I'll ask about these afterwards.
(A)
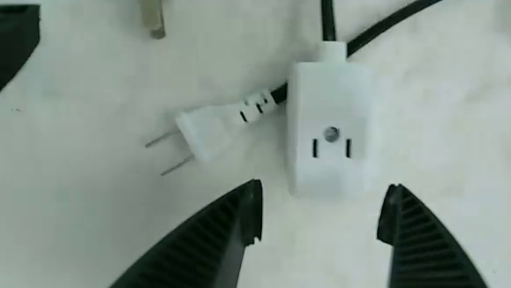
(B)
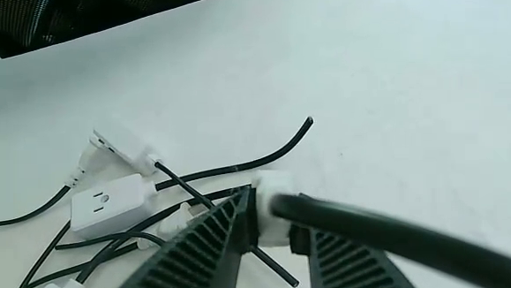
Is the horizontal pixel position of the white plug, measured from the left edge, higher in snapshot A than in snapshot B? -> Yes
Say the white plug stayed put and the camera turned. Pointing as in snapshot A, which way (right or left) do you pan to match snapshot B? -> Right
